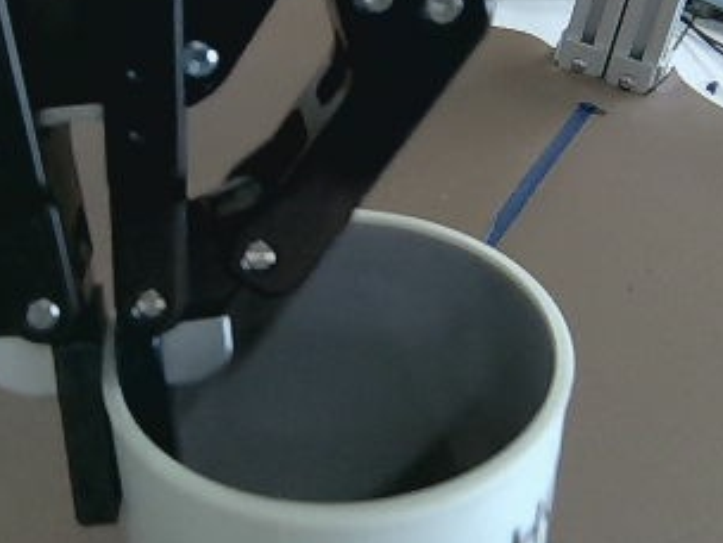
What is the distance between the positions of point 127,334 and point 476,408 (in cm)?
6.9

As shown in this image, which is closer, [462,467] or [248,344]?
[248,344]

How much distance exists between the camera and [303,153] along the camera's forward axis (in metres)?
0.165

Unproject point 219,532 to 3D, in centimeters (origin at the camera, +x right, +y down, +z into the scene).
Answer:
(-2.0, 3.6, 15.7)

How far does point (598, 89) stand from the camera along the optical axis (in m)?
0.716

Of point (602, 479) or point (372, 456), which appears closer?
point (372, 456)

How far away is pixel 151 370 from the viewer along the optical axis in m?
0.182

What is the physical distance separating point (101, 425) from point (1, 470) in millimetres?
270

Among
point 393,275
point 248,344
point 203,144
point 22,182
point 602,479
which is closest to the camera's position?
point 22,182

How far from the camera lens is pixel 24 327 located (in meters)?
0.172

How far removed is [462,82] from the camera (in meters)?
0.708

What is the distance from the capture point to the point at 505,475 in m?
0.160

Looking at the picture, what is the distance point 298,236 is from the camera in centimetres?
17.1

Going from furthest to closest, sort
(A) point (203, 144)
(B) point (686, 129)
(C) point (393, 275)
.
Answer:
(B) point (686, 129) → (A) point (203, 144) → (C) point (393, 275)

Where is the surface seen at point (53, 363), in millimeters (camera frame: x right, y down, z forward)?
(-50, 15, 178)

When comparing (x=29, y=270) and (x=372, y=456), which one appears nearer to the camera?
(x=29, y=270)

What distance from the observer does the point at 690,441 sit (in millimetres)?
497

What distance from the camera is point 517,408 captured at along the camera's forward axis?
0.648ft

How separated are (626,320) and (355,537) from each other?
16.43 inches

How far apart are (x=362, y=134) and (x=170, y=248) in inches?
1.39

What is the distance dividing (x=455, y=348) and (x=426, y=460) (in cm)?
2.6

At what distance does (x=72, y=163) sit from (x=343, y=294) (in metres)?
0.061

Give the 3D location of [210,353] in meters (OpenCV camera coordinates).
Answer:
(-0.025, 0.014, 0.183)
